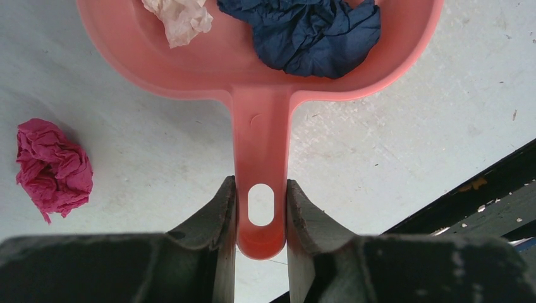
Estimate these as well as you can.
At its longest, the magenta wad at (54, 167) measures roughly 2.2 inches.
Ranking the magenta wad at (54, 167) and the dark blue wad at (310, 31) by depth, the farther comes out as the magenta wad.
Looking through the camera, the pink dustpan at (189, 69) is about 5.3 inches away.
